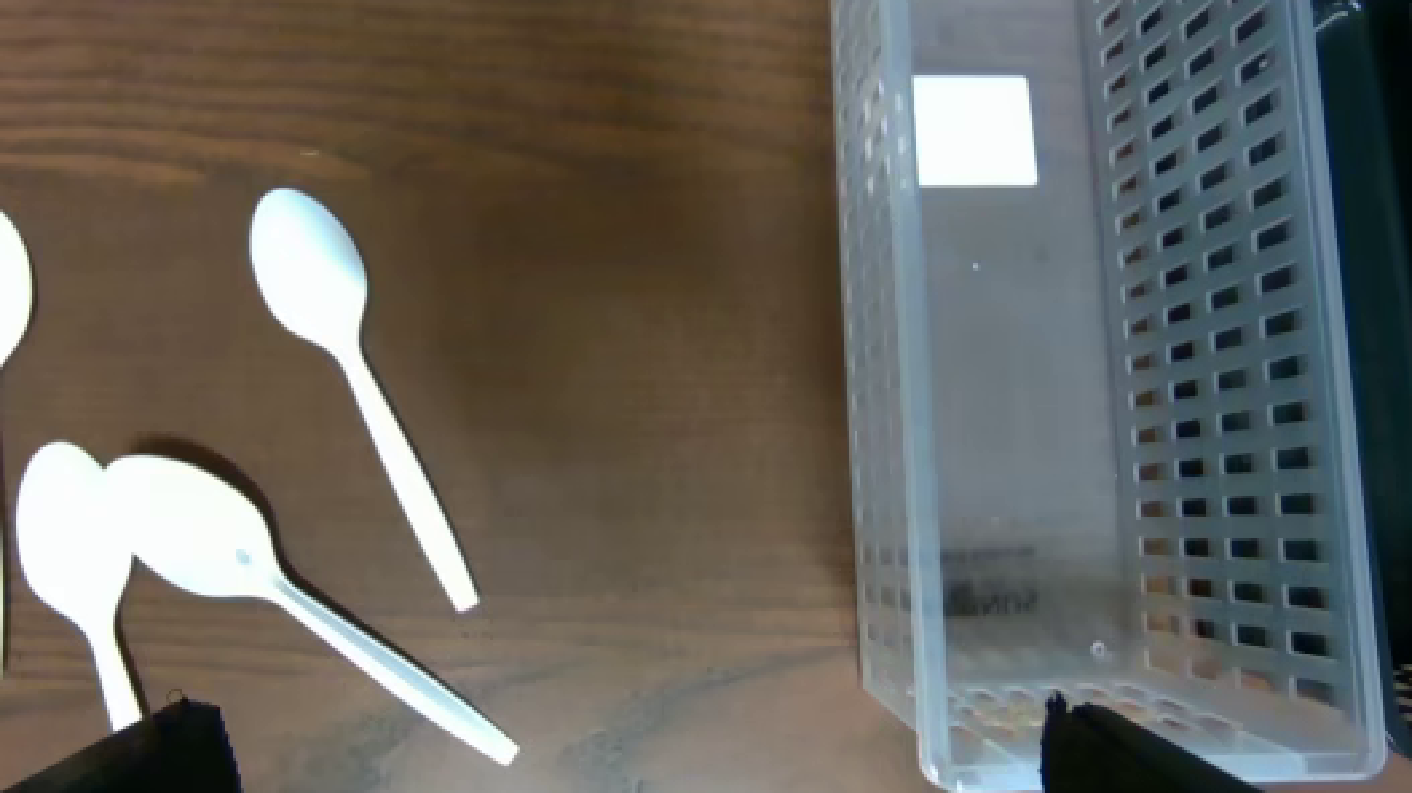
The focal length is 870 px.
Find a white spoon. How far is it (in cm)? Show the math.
Pixel: (196, 526)
Edges: (108, 472), (514, 743)
Size in pixels = √((514 - 108)² + (743 - 472)²) = 488 px
Actual size ≈ 17.0 cm
Depth = focal length × actual size / size in pixels = 870 × 17.0 / 488 = 30.3 cm
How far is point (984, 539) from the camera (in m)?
0.322
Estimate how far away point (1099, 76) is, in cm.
33.6
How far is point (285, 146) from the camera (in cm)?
32.0
